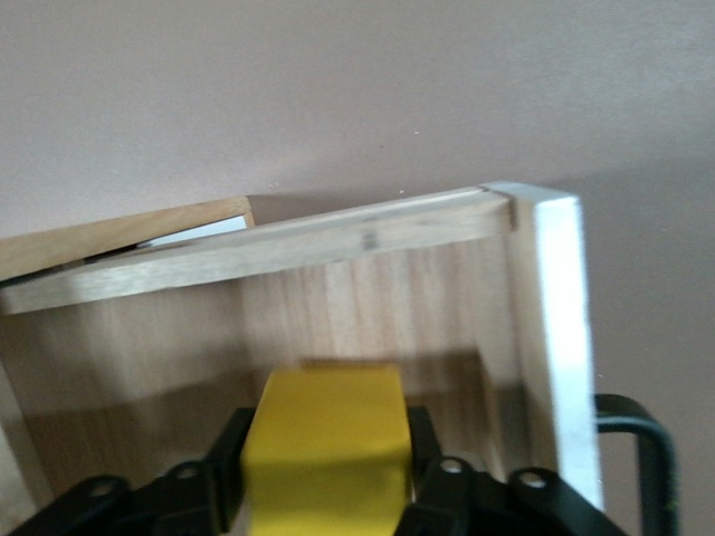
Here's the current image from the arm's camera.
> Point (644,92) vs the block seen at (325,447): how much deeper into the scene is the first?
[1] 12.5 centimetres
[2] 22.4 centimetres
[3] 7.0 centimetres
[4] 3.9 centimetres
1
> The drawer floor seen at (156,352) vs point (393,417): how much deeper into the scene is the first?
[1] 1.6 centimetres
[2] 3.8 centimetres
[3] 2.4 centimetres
2
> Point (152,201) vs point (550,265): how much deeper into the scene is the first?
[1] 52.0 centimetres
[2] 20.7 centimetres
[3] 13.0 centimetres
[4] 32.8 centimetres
2
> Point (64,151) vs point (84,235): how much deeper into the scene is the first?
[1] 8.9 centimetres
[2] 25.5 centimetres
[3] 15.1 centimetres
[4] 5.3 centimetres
3
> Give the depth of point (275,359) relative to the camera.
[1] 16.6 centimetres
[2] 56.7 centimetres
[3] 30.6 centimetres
1
